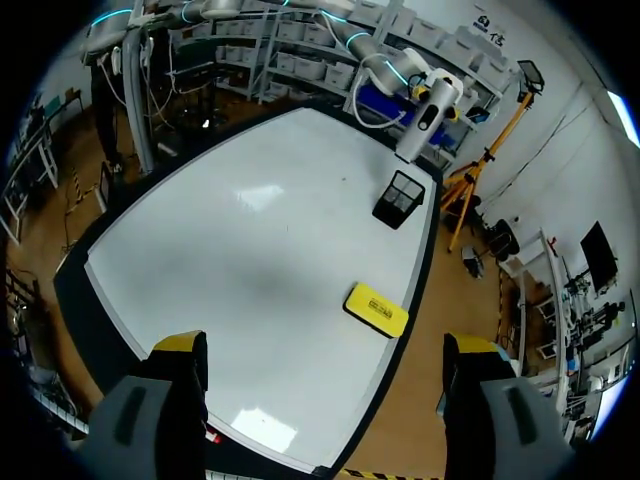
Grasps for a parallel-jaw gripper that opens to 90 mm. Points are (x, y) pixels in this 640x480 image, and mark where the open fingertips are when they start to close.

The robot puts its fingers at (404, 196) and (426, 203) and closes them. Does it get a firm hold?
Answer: Yes

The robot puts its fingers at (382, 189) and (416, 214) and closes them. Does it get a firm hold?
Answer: Yes

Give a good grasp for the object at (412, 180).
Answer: [[386, 182], [418, 207]]

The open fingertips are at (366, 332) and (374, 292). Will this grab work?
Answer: Yes

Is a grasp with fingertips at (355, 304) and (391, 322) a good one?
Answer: No

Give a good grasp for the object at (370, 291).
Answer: [[361, 334], [388, 297]]

